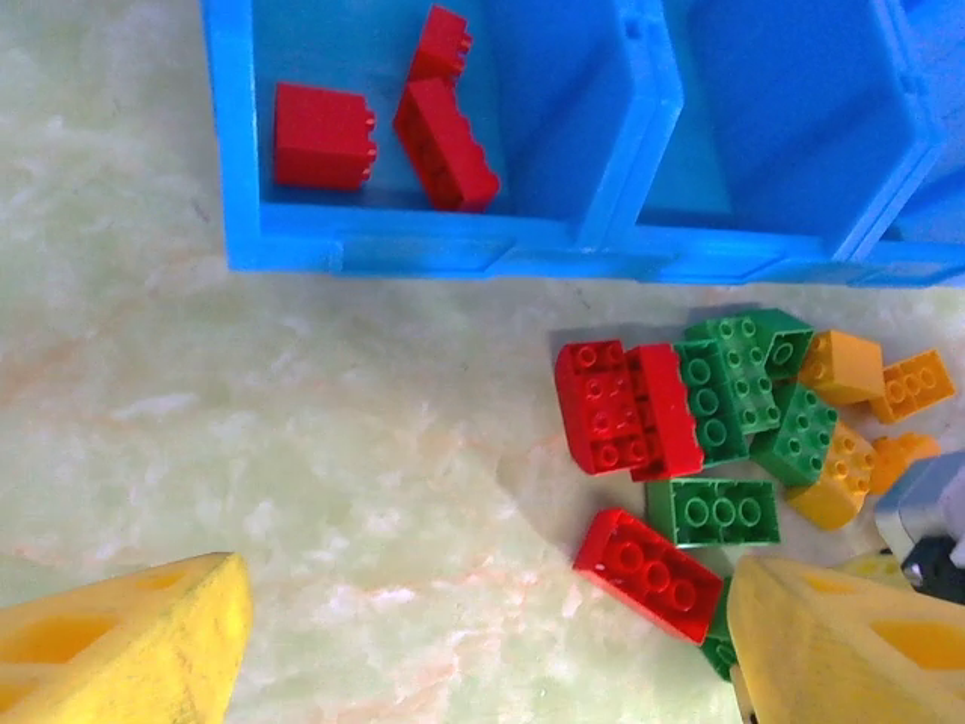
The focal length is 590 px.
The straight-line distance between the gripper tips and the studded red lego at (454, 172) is 0.21 m.
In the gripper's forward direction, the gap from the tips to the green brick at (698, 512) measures 0.15 m.
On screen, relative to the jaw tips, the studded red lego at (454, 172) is higher.
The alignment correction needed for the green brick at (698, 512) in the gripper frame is 0.10 m right and 0.13 m down.
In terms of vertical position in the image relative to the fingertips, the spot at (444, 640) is further down.
